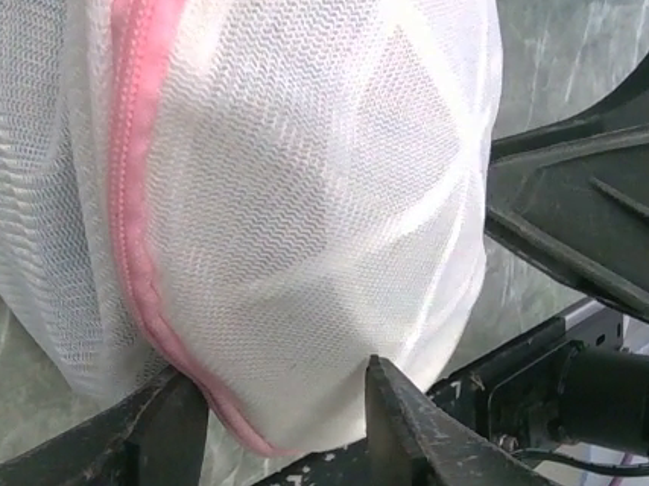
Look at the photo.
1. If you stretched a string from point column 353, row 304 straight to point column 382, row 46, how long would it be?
About 4.8 centimetres.
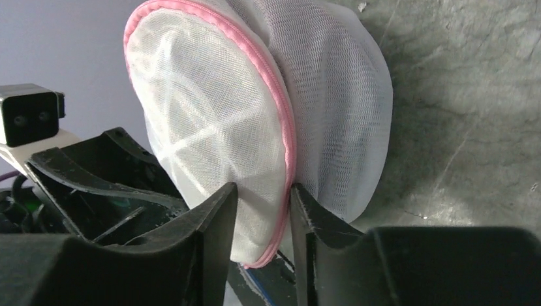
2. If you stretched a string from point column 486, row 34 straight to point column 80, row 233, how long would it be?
About 27.5 centimetres.
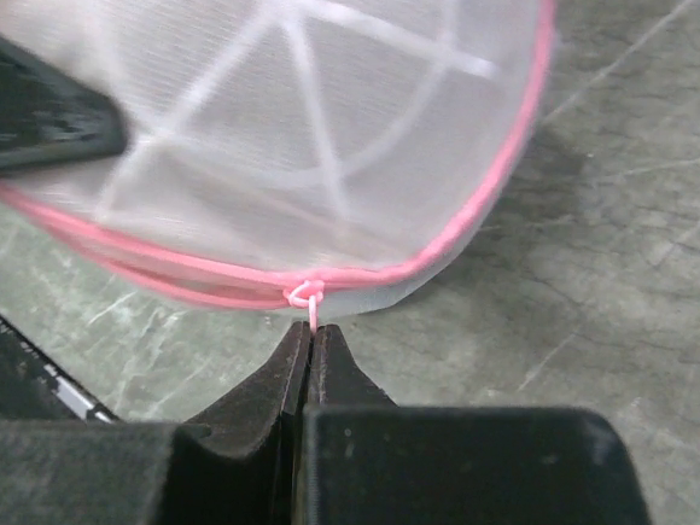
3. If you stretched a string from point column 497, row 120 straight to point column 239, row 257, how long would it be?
About 8.0 centimetres.
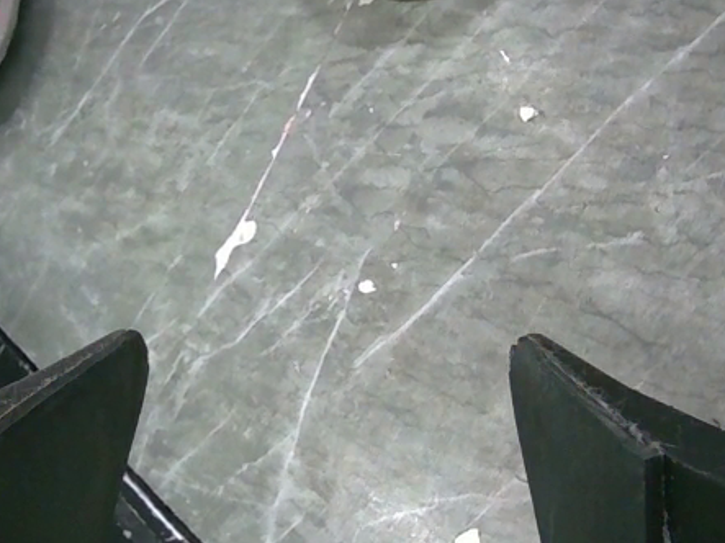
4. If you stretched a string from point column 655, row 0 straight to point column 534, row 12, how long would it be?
About 4.7 centimetres.
